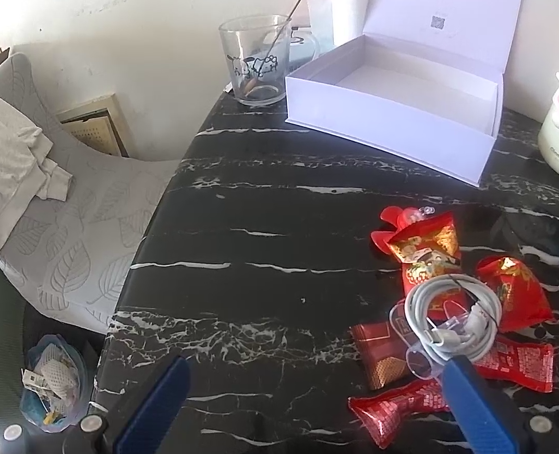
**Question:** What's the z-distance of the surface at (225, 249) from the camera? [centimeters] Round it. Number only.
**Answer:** 25

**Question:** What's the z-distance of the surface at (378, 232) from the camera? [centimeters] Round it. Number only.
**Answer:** 23

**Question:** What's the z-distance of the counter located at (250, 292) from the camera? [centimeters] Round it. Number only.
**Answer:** 22

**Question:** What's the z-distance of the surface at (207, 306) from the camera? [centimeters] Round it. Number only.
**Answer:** 22

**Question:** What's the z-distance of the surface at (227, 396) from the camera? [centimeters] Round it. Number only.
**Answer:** 17

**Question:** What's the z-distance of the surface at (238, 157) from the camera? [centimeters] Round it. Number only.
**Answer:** 32

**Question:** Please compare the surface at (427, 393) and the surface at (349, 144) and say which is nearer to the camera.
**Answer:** surface at (427, 393)

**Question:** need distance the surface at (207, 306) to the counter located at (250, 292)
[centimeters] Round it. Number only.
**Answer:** 3

